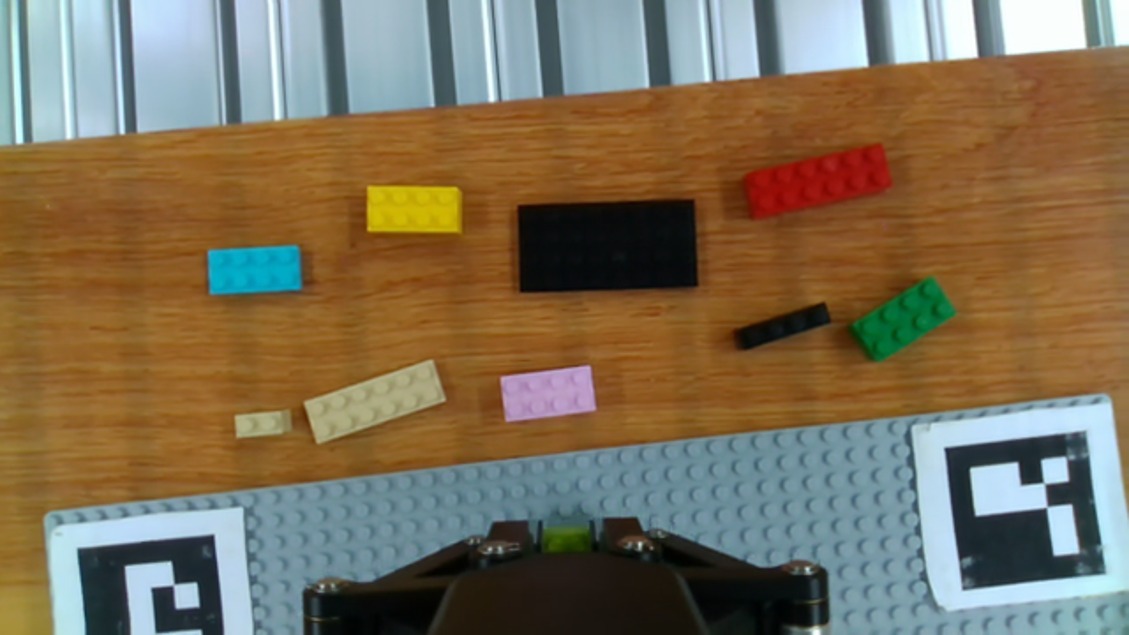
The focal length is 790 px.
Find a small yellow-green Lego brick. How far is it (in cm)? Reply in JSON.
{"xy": [410, 210], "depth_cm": 28.3}
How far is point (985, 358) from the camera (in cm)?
28.7
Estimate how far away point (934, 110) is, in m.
0.29
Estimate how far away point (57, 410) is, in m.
0.29
